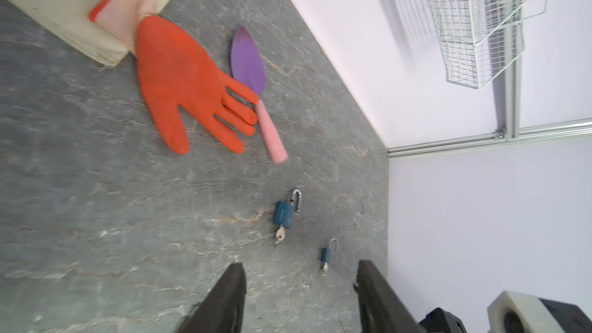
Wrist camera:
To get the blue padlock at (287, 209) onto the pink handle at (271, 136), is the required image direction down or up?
up
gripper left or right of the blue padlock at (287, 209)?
right
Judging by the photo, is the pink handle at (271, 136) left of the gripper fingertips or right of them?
left
